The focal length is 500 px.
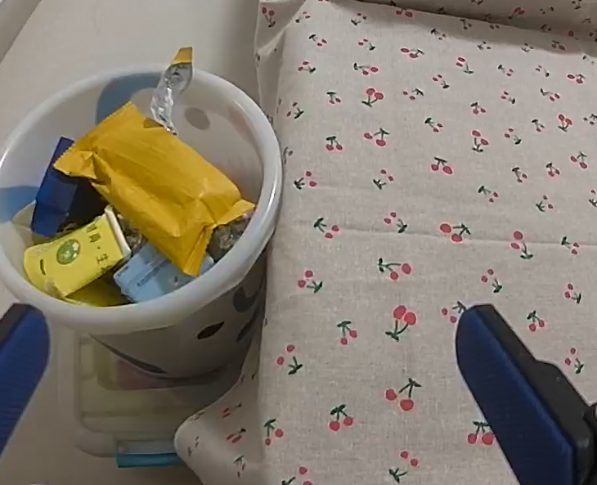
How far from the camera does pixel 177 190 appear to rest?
26.3cm

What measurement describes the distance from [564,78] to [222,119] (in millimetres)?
277

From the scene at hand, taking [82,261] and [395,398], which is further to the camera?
[82,261]

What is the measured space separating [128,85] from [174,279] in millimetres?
149

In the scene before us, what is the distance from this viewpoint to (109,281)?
269 mm

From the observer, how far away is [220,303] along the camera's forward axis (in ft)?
0.965

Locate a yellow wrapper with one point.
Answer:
[148, 181]

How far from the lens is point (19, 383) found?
3.40 inches

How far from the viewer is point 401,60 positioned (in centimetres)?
33.8

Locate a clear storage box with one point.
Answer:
(125,402)

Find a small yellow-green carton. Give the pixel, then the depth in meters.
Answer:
(71, 258), 0.257 meters

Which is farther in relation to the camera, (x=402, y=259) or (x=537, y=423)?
(x=402, y=259)

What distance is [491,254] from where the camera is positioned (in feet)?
0.855

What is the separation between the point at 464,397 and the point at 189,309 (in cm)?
13.8

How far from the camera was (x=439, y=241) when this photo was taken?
10.29 inches

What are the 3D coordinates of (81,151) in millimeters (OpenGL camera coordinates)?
(-132, 53, -282)

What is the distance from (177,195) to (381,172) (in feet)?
0.377

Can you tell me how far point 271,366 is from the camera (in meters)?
0.223

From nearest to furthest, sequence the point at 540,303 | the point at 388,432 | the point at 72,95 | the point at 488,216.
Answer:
1. the point at 388,432
2. the point at 540,303
3. the point at 488,216
4. the point at 72,95

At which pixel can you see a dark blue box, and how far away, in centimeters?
(55, 194), 28.2 centimeters

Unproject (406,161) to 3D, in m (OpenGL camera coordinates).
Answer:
(0.064, 0.046, -0.288)

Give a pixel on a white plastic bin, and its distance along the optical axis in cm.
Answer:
(246, 140), 31.6 cm
